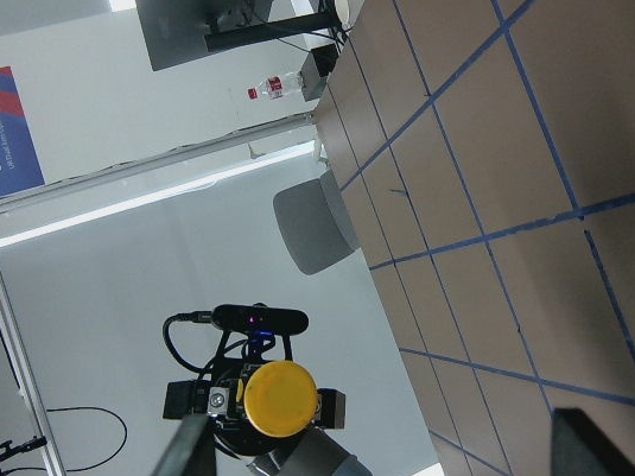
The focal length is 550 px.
**Question:** Compute the depth difference, point (177, 97) minus point (522, 356). In centimeters, please. Answer in JSON.
**Answer:** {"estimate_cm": 176}

**Question:** Which object has the greater depth, point (13, 150) or point (214, 8)? Answer in JSON.
**Answer:** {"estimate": "point (13, 150)"}

**Question:** How far is point (159, 114) from where the picture was taken (centimeters)? Answer in JSON.
**Answer:** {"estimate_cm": 263}

